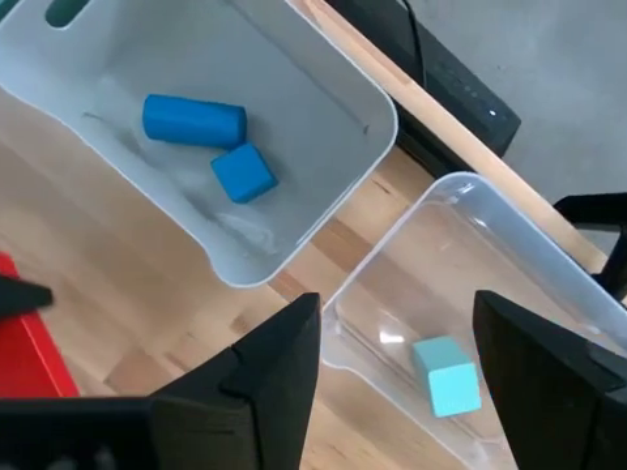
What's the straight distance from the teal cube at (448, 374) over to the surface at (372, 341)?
8.0 cm
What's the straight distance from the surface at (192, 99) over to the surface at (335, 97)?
9.7 cm
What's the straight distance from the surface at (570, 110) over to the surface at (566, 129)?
5.6 cm
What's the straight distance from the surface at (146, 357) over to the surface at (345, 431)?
16.0 cm
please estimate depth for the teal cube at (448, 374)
25.4 cm
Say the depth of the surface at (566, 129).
110.6 cm
